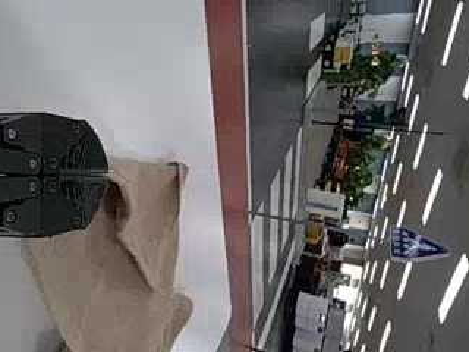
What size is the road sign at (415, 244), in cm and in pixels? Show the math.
True size: about 43.1 cm
Edges: (390, 244), (438, 244)
Apparent size = 438 - 390 = 48 px
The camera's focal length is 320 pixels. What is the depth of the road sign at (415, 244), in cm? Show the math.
Distance = focal length * true size / apparent size = 320 * 43.1 / 48 = 287.3 cm
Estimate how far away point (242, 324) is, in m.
4.477
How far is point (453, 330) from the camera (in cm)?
432.4
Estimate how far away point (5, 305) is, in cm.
27.8
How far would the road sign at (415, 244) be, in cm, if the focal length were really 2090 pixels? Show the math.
Distance = focal length * true size / apparent size = 2090 * 43.1 / 48 = 1876.6 cm
